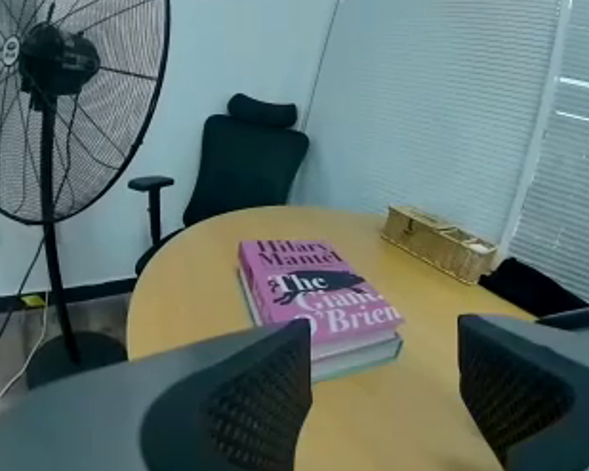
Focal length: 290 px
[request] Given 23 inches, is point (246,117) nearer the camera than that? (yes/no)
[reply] no
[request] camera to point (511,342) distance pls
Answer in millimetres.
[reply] The camera is separated from point (511,342) by 58 millimetres.
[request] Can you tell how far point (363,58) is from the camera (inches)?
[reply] The z-distance from the camera to point (363,58) is 43.3 inches.
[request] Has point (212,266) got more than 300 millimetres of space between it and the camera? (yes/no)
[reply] yes
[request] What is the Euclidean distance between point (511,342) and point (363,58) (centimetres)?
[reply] Taking depth into account, point (511,342) and point (363,58) are 134.1 centimetres apart.
